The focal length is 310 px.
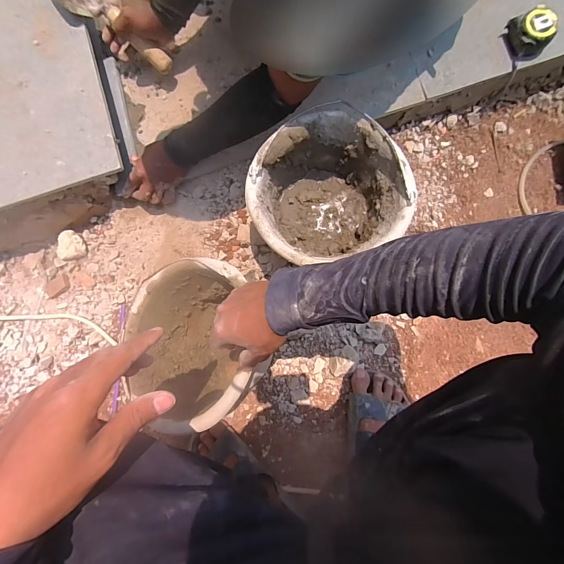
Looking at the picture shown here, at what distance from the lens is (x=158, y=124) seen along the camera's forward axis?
26.06 inches

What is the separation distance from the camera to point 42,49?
60.2cm

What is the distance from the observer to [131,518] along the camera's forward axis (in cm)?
24.5

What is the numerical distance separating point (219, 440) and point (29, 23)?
2.909ft

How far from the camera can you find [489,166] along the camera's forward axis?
0.697 m

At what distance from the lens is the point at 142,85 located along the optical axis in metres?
0.676

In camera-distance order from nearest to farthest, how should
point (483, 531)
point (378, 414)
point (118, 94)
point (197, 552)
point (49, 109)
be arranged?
point (483, 531) < point (197, 552) < point (378, 414) < point (49, 109) < point (118, 94)

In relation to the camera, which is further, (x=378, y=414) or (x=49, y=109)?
(x=49, y=109)

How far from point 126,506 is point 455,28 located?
3.015 ft

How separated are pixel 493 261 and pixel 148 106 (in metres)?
0.731

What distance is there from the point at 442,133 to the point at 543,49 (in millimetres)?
213

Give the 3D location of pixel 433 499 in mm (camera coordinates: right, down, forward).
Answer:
(104, 149, 216)

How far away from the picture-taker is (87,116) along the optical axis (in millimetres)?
585

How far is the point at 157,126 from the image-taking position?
2.172 feet

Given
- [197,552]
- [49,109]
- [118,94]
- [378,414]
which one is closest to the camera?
[197,552]

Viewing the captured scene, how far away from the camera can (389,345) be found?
2.007 feet

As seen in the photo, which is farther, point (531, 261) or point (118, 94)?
point (118, 94)

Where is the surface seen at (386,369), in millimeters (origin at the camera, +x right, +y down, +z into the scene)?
(201, 167, 597)

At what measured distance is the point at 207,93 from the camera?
658mm

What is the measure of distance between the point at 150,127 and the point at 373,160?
47.4 cm

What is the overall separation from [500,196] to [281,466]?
72.9cm

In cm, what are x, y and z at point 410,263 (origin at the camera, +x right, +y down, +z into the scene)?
(10.0, -1.4, 23.9)

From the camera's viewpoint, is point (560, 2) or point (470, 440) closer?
point (470, 440)
